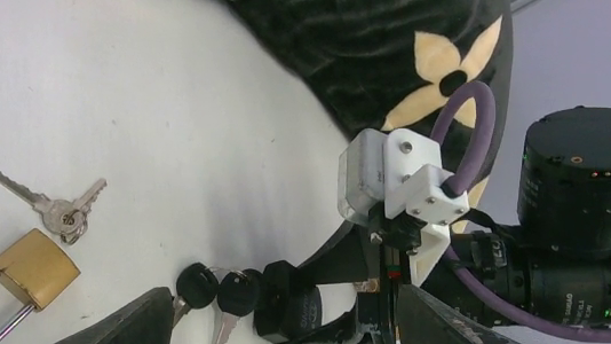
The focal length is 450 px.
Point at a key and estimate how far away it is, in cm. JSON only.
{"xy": [198, 284], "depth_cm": 27.4}
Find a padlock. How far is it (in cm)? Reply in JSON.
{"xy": [33, 267], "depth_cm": 19.7}
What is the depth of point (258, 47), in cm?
43.5
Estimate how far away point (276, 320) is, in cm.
30.0
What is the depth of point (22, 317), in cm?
19.9
